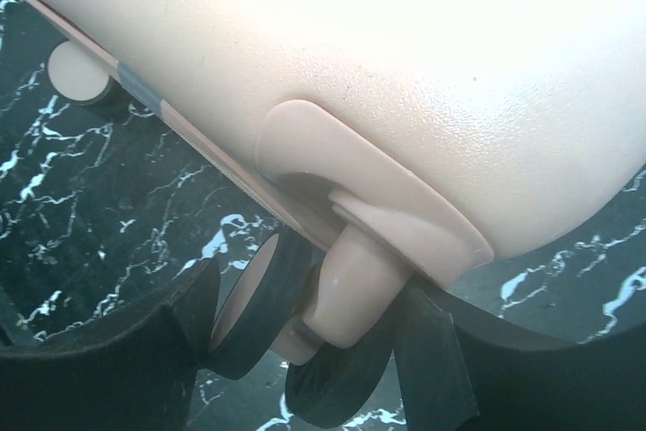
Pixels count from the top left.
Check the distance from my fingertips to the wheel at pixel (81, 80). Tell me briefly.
My estimate: 10.4 inches.
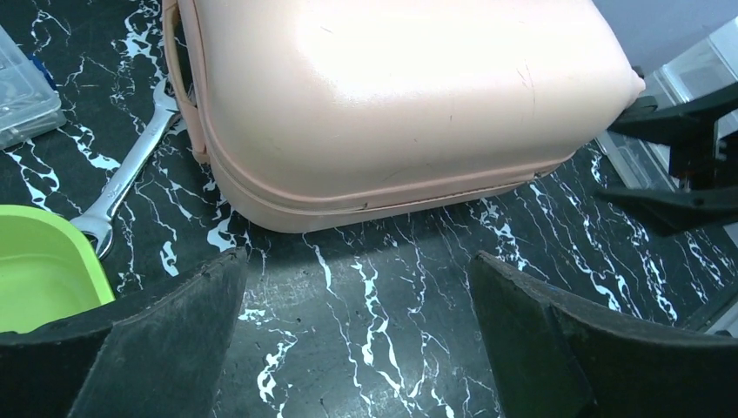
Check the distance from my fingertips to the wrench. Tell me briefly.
My estimate: 12.5 inches.
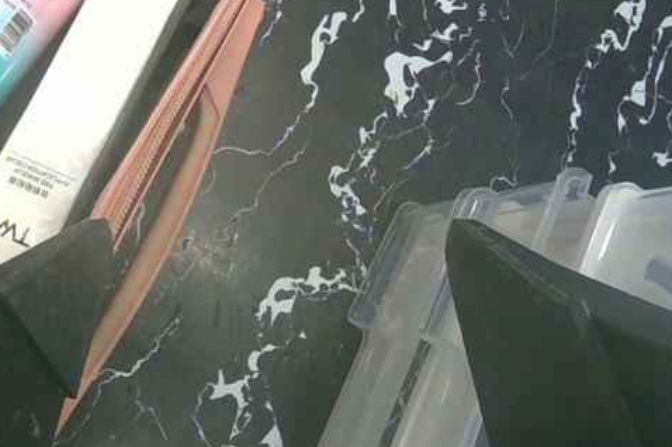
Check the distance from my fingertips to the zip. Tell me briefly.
My estimate: 2.9 inches.
